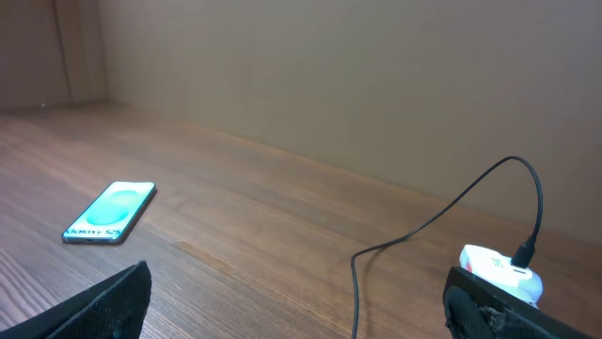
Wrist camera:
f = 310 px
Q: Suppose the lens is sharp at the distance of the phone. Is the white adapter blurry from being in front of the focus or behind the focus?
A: In front of the focus
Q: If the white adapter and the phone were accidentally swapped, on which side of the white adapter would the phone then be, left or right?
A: Right
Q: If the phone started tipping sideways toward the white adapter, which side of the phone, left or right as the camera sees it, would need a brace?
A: Right
